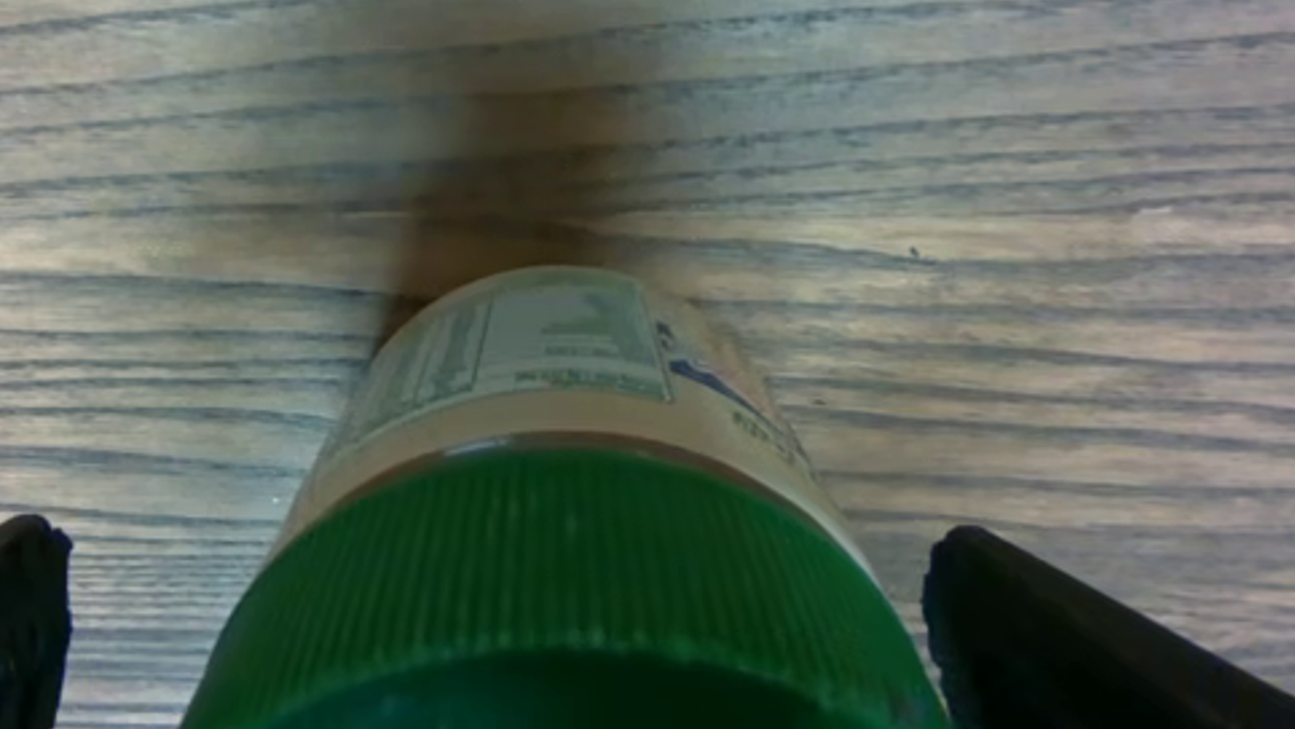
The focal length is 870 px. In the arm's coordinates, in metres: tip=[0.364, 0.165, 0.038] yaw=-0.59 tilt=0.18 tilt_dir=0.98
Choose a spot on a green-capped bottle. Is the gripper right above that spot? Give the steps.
Green-capped bottle: pixel (559, 548)
Where the gripper would land: (521, 400)
Gap right in the image ≈ 0.003 m
Gap up in the image ≈ 0.019 m (measured in the arm's xy plane; from this camera angle, the point appears below the landing spot)
Image right, in the arm's axes = (cos(yaw), sin(yaw)) = (cos(-0.59), sin(-0.59)) = (0.831, -0.556)
Image up, in the arm's axes = (-sin(yaw), cos(yaw)) = (0.556, 0.831)
Move = gap right * image right + gap up * image up = 0.003 * (0.831, -0.556) + 0.019 * (0.556, 0.831) = (0.013, 0.014) m
Goal = tip + move = (0.364, 0.165) + (0.013, 0.014) = (0.377, 0.179) m
Length of the move = sqrt(0.013^2 + 0.014^2) = 0.019 m
Lined up (within 0.02 m)? 0.019 < 0.02, so yes
